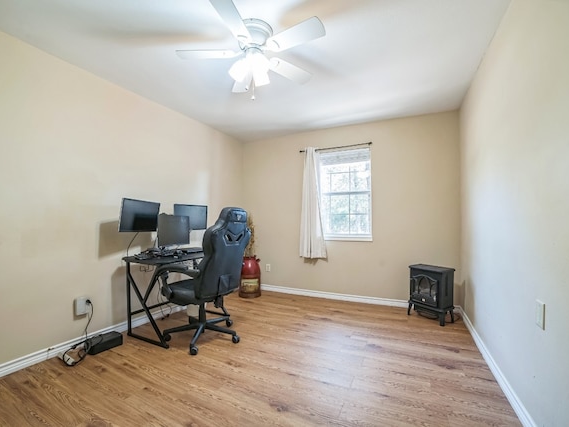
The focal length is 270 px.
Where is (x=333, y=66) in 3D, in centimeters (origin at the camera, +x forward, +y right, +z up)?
(238, 43, 129)

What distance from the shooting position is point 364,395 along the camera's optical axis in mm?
1740

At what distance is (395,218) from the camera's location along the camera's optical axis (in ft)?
11.8

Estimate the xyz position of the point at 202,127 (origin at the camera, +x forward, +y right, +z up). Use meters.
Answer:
(3.74, -1.15, 1.20)

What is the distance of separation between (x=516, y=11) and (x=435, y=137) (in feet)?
6.16

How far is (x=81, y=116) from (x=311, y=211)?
285 centimetres

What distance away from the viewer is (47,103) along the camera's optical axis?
2147mm

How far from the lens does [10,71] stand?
194cm

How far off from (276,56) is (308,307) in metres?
2.85

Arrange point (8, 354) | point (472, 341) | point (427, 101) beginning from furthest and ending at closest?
point (427, 101) → point (472, 341) → point (8, 354)

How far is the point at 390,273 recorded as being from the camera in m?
3.59

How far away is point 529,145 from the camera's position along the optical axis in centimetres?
147

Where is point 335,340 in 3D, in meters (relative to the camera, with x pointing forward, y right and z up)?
(2.54, 0.47, -1.19)

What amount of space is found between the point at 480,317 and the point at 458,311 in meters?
0.90

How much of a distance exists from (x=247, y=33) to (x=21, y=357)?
284 centimetres

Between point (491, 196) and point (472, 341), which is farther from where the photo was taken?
point (472, 341)

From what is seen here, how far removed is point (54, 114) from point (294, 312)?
308 centimetres

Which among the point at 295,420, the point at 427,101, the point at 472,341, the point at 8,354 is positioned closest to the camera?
the point at 295,420

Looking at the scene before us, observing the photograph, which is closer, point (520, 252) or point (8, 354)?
point (520, 252)

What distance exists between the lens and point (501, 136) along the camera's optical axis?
1.88m

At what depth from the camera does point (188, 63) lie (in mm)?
2306

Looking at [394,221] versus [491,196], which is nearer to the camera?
[491,196]

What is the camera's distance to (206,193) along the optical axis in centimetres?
382
